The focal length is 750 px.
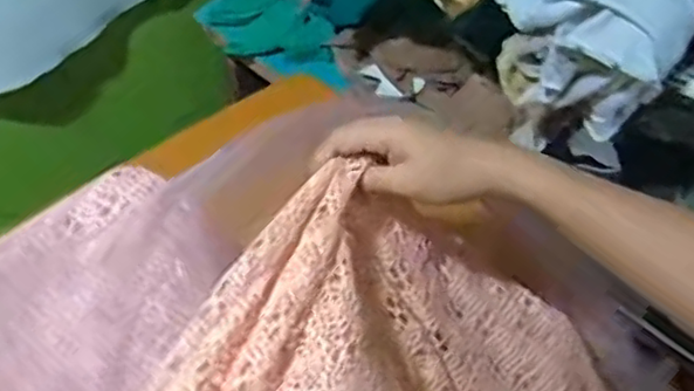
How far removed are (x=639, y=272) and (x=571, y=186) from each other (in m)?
0.063

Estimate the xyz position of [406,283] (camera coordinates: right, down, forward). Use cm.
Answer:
(4.1, 5.9, 50.4)

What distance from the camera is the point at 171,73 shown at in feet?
4.101

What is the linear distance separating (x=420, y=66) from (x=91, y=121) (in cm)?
55.4

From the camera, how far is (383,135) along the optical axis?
455mm

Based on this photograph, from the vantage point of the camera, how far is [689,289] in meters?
0.408

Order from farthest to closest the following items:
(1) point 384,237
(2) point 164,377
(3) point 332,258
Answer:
(1) point 384,237
(3) point 332,258
(2) point 164,377

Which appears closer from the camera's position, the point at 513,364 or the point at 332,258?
the point at 332,258

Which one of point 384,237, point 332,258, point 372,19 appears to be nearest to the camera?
point 332,258

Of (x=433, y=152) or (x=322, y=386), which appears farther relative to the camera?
(x=433, y=152)

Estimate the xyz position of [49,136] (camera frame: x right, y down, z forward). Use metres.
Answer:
(-0.459, -0.095, 1.220)

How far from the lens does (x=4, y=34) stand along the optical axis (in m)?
1.010

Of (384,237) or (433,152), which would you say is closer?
(433,152)

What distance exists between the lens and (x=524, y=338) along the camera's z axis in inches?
22.42

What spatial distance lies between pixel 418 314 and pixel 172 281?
0.159m

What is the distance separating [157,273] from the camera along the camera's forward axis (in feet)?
1.526

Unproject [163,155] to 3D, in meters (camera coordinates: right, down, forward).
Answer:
(-0.220, -0.051, 0.935)

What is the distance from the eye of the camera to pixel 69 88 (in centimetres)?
119.3

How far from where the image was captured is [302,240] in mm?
435

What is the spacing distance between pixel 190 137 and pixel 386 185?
51.9 centimetres

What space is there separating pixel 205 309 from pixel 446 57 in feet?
2.227

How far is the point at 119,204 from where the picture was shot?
1.634 feet

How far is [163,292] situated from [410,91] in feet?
1.893
